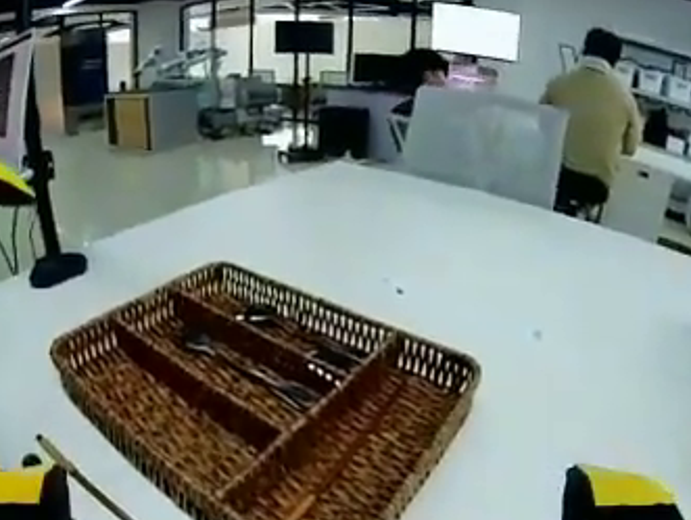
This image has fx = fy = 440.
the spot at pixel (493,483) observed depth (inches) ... 12.4
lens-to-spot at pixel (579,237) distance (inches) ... 36.1
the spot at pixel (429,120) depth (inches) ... 48.4
